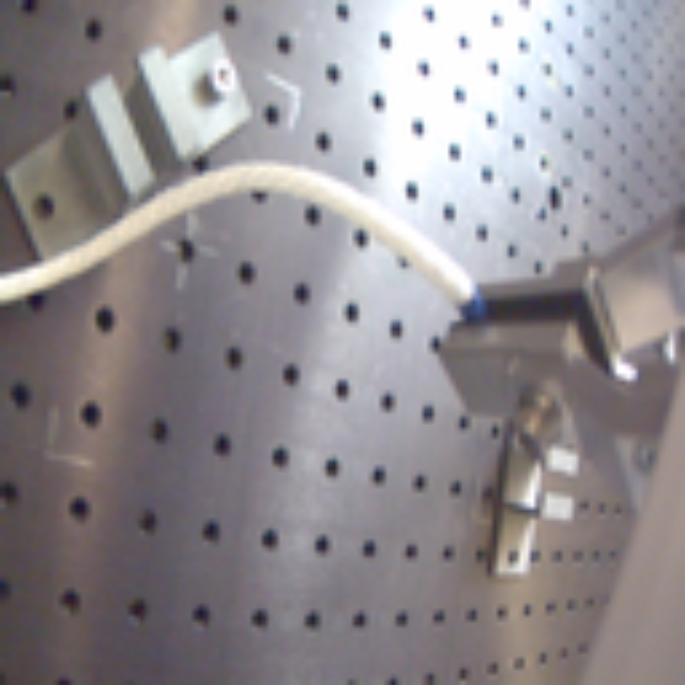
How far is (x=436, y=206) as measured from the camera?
0.865 ft

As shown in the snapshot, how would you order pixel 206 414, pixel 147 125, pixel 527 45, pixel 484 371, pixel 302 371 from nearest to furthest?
pixel 484 371 → pixel 147 125 → pixel 206 414 → pixel 302 371 → pixel 527 45

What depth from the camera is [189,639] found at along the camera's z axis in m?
0.193

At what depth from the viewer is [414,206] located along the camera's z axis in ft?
0.842

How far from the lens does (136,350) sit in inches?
7.26

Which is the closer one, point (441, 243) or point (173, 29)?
point (173, 29)

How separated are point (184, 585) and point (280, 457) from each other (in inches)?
2.29

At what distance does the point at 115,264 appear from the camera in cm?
18.0

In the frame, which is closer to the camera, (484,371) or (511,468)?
(484,371)

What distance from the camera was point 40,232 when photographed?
162 mm

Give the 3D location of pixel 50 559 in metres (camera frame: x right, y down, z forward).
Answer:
(-0.099, 0.054, 0.166)

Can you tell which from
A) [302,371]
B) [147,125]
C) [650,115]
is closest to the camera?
[147,125]

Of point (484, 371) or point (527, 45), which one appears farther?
point (527, 45)

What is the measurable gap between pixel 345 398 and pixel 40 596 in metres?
0.134

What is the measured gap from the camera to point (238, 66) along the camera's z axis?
206 mm

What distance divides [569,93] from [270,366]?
0.833 ft

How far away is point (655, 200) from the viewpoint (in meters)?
0.410

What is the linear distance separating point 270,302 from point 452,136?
0.392ft

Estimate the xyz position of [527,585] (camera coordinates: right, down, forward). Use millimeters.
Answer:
(105, 105, 306)

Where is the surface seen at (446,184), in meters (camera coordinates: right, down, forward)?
(0.048, -0.060, 0.268)

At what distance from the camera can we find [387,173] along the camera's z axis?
0.247 m

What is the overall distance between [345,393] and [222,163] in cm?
9.0
